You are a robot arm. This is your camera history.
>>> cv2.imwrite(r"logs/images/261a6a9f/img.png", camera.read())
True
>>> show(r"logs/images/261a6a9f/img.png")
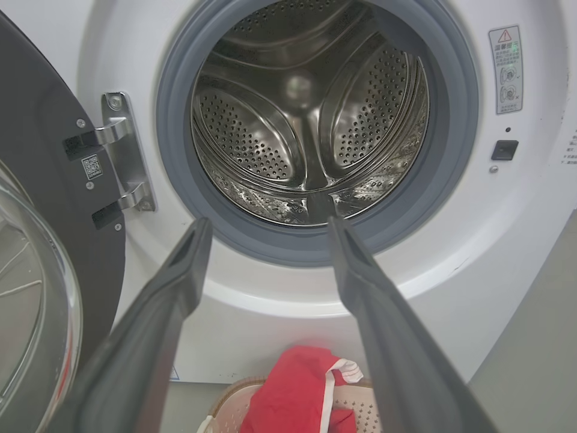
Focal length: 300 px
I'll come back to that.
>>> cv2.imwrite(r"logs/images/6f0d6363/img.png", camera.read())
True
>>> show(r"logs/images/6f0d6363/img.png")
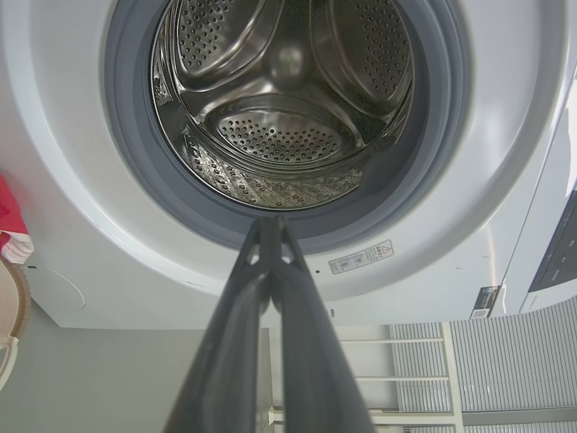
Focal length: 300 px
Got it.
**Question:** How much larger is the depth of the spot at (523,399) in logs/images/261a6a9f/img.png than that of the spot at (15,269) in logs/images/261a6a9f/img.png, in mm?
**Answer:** About 334 mm.

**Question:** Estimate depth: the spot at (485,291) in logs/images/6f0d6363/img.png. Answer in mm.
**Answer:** About 389 mm.

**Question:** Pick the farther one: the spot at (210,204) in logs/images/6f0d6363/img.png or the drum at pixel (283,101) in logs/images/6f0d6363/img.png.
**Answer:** The drum at pixel (283,101) in logs/images/6f0d6363/img.png.

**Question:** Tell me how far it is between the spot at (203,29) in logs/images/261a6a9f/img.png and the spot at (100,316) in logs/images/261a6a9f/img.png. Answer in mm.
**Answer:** About 312 mm.

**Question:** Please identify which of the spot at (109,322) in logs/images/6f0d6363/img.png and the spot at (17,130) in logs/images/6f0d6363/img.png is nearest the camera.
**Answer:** The spot at (17,130) in logs/images/6f0d6363/img.png.

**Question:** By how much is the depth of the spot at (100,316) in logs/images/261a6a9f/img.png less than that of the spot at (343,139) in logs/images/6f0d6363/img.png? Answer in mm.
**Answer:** 384 mm.

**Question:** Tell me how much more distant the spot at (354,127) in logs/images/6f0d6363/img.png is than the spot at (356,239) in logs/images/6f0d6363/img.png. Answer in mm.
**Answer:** About 303 mm.

